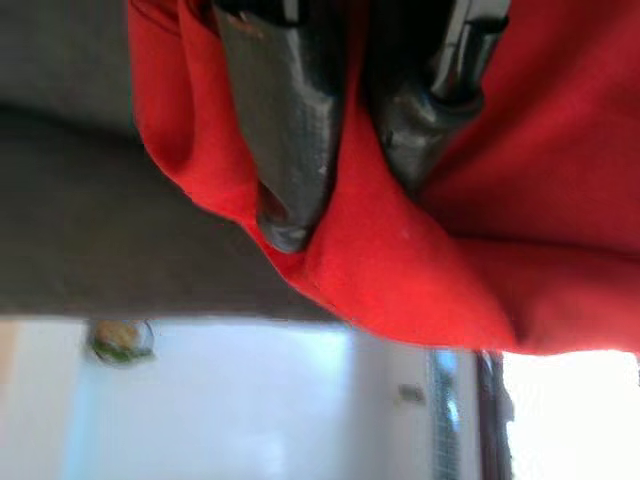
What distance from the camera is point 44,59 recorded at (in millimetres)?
408

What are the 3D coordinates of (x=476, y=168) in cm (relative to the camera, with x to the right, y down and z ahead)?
(3.7, -1.7, 9.6)

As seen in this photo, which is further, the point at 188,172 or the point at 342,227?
the point at 188,172

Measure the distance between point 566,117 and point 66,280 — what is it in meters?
0.491

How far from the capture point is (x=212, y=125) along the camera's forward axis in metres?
0.076

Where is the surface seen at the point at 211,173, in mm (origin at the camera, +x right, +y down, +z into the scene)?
(-25, -15, 87)

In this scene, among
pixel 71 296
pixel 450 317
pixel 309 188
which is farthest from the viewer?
pixel 71 296

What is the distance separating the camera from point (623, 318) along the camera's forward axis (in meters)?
0.092

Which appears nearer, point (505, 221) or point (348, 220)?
point (348, 220)

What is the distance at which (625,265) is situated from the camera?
0.317 ft

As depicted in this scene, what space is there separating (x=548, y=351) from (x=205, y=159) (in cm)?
8.9

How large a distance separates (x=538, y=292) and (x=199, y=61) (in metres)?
0.087

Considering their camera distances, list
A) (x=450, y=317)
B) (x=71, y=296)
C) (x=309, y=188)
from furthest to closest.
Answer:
(x=71, y=296), (x=450, y=317), (x=309, y=188)

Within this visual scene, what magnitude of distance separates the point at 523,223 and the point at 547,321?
25mm

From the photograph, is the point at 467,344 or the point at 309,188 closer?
the point at 309,188

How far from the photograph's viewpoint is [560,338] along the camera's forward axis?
0.091m

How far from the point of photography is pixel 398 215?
0.214 ft

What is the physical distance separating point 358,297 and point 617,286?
6.5cm

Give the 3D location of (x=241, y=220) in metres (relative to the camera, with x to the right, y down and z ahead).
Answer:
(-0.021, -0.005, 0.105)

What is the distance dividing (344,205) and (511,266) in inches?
2.01

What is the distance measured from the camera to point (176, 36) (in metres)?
0.077

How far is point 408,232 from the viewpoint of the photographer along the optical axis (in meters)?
0.067

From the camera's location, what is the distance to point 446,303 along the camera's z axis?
0.079 m
